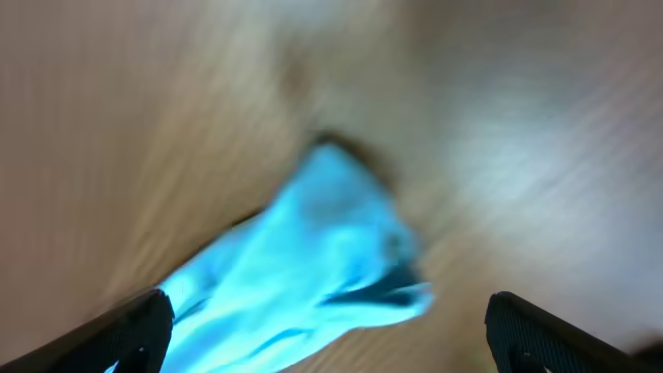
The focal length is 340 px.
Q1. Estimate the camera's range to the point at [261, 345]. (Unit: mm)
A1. About 276 millimetres

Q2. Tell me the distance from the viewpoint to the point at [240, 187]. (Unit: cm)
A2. About 21 centimetres

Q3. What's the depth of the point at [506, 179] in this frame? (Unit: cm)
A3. About 19 centimetres

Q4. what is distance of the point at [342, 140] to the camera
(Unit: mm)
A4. About 183 millimetres

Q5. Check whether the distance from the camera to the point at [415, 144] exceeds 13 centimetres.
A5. Yes

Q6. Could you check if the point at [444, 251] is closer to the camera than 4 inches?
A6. No

